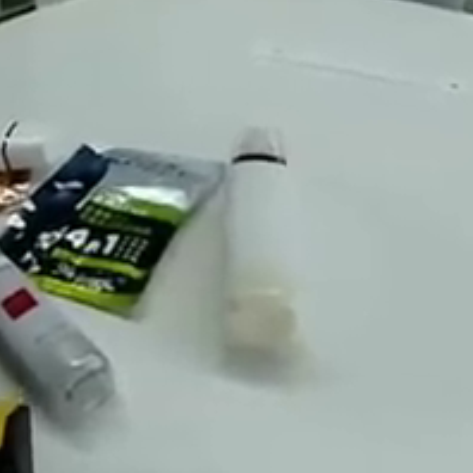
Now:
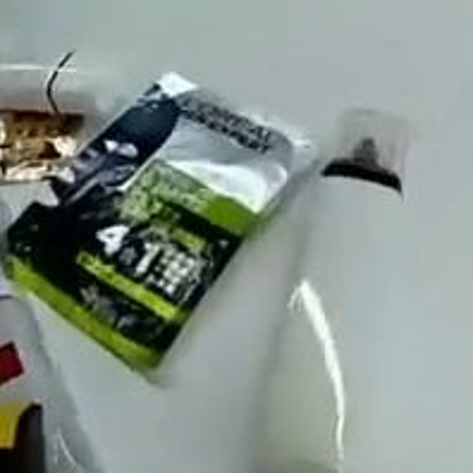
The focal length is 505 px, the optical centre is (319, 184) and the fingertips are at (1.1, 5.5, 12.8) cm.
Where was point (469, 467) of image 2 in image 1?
[391, 328]
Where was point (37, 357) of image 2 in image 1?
[45, 295]
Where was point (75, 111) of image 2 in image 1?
[24, 166]
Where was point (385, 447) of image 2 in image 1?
[321, 322]
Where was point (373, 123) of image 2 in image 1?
[262, 133]
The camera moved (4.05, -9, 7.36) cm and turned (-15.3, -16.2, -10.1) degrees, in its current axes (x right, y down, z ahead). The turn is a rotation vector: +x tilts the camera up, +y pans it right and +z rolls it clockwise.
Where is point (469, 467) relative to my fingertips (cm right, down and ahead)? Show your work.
Same point in image 1: (391, 328)
Lens distortion: too large to triangulate
Depth ≈ 17.1 cm
Right of the camera ≈ 6.0 cm
Down from the camera ≈ 11.2 cm
From the fingertips = (right, down, depth) − fingertips = (6.0, 11.2, 17.1) − (1.1, 5.5, 12.8) = (4.9, 5.7, 4.3) cm
Between the fingers? no
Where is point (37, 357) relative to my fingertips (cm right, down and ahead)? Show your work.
Same point in image 1: (45, 295)
Lens distortion: too large to triangulate
Depth ≈ 16.0 cm
Right of the camera ≈ -10.6 cm
Down from the camera ≈ 6.5 cm
From the fingertips = (right, down, depth) − fingertips = (-10.6, 6.5, 16.0) − (1.1, 5.5, 12.8) = (-11.7, 1.0, 3.2) cm
Between the fingers? no
